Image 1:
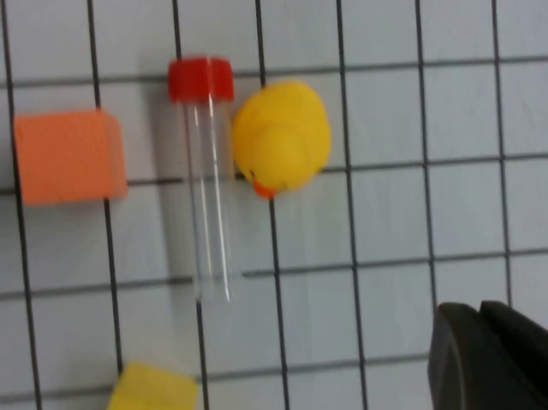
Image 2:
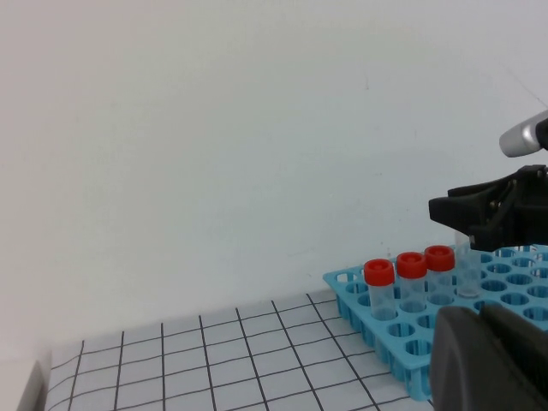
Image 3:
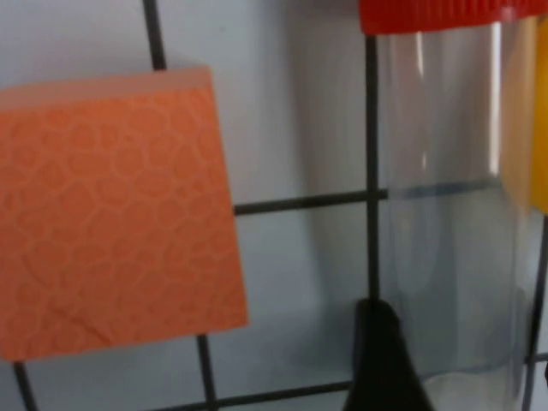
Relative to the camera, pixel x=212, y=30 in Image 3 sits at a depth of 0.106 metres.
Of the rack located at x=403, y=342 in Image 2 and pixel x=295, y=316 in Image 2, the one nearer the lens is the rack located at x=403, y=342 in Image 2.
